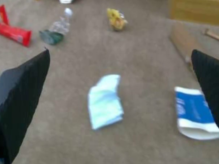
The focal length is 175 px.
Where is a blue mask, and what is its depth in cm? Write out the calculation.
Location: (105, 101)
Edges: (88, 103), (120, 100)
Apparent size = √((120 - 88)² + (103 - 100)²) = 32 px
True size ≈ 9.2 cm
Distance from the camera = focal length × true size / apparent size = 175 × 9.2 / 32 = 50.3 cm
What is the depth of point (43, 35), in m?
0.689
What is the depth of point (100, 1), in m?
0.889
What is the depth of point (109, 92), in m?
0.478
